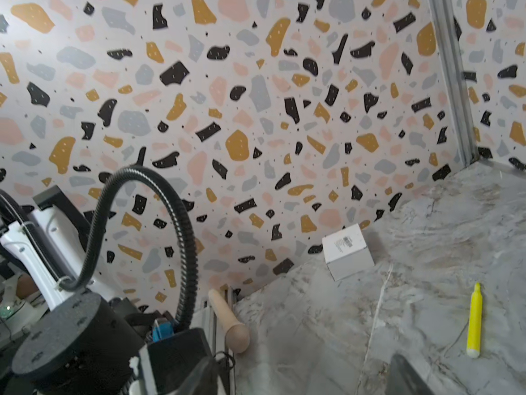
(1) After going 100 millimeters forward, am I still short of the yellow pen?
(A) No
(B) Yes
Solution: (B)
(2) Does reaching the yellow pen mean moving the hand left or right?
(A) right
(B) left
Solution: (A)
